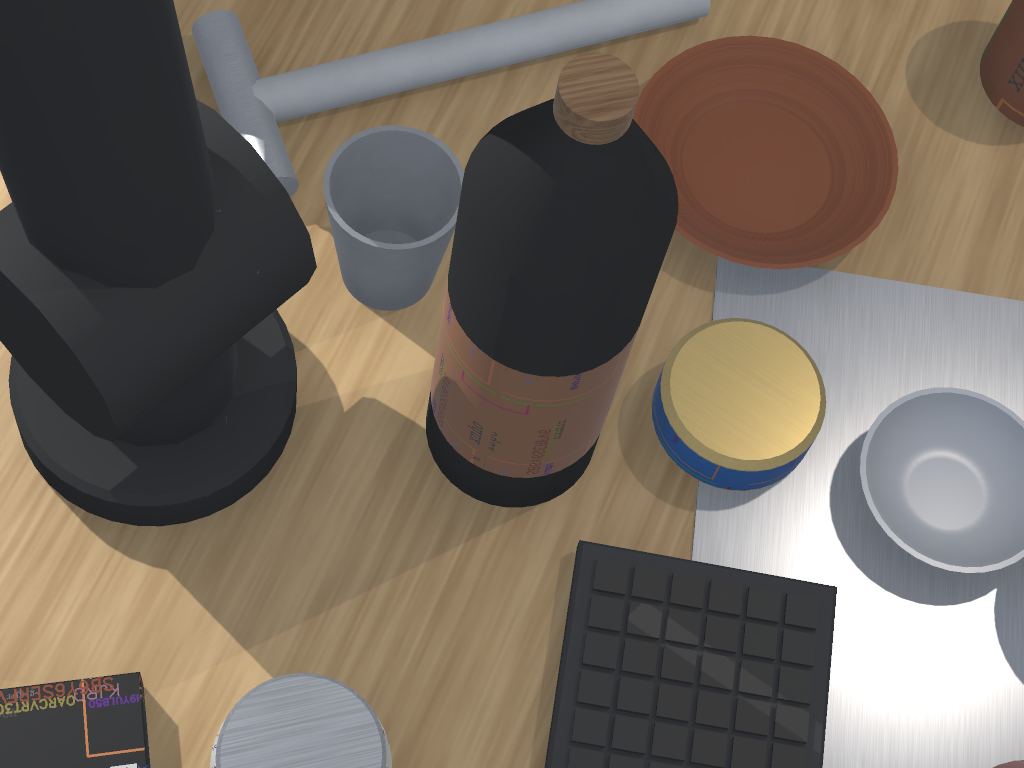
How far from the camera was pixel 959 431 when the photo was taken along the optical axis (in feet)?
3.241

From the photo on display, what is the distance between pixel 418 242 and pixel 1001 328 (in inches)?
13.03

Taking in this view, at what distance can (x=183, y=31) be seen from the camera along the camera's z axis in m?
1.054

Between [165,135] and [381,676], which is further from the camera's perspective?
[381,676]

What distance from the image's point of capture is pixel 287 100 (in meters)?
1.016

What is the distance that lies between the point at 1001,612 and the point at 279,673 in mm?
362

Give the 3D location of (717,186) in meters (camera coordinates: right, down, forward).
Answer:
(0.113, -0.108, 1.041)

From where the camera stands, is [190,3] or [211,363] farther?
[190,3]

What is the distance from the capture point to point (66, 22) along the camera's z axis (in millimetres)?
642

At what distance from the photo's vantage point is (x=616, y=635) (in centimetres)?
91.5

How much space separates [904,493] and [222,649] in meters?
0.353

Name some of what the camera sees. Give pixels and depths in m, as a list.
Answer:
- can [738,404]: 0.951 m
- hammer [403,63]: 1.031 m

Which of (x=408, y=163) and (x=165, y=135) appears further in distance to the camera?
(x=408, y=163)

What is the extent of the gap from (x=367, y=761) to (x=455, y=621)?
0.476ft

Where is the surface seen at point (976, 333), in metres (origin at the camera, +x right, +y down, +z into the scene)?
(0.250, -0.027, 1.023)

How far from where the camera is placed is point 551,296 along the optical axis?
74.9cm

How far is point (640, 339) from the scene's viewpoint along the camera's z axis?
100.2 cm

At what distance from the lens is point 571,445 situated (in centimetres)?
89.7
